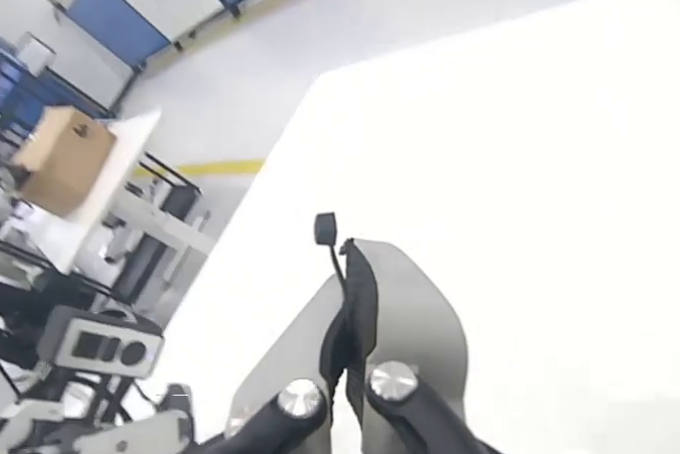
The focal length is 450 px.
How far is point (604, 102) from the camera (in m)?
0.33
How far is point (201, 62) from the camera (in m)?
3.63
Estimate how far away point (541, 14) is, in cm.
41.2
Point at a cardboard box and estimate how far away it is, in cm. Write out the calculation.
Position in the image: (64, 154)
Edges: (35, 204), (85, 116)
Size in pixels = √((85 − 35)² + (204 − 116)²) = 101 px
Real size ≈ 34.4 cm
Depth = focal length × real size / size in pixels = 450 × 34.4 / 101 = 153.3 cm
